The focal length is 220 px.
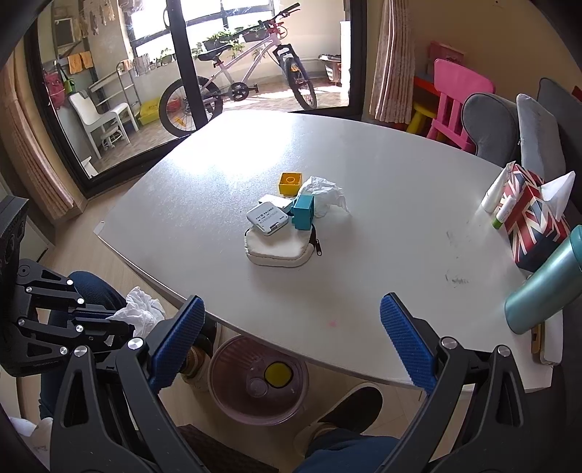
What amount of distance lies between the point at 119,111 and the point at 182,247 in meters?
2.529

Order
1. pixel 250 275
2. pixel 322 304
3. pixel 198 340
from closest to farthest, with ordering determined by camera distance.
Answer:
1. pixel 322 304
2. pixel 250 275
3. pixel 198 340

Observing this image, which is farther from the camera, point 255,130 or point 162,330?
point 255,130

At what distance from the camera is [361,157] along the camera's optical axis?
0.400m

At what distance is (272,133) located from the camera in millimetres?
489

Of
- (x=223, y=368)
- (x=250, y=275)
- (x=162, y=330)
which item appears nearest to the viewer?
(x=162, y=330)

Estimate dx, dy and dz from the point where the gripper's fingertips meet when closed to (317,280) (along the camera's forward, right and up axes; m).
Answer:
(0.121, 0.029, -0.014)

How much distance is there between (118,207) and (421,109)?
152.6 cm

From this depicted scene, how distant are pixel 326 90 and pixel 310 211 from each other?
7.769 ft

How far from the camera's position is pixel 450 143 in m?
0.967

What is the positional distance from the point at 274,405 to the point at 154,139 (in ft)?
7.113

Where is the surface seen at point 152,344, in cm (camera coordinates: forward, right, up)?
(6.7, -5.4, -4.2)

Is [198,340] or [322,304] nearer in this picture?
[322,304]

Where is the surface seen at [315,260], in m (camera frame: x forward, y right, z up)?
(0.267, 0.029, -0.029)

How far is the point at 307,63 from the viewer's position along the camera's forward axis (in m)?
2.099

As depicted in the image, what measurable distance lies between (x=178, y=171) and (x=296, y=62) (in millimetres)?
1476

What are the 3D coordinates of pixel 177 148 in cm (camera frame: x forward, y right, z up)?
(50.7, -30.3, 23.3)

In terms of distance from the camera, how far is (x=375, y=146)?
42.6 centimetres

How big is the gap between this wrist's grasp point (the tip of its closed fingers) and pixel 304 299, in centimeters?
11.4

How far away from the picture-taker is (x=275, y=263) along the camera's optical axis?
25.9 cm

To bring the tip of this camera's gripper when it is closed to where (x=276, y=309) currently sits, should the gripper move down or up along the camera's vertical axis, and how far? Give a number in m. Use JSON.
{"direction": "down", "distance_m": 0.042}

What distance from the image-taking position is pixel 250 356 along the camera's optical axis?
0.536m

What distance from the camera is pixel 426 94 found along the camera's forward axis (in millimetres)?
1000

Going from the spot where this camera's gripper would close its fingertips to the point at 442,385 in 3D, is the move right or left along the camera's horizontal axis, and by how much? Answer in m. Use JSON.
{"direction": "right", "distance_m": 0.046}

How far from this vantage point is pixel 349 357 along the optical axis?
193 millimetres

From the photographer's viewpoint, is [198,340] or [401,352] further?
[198,340]

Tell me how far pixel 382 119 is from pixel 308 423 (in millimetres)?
1567
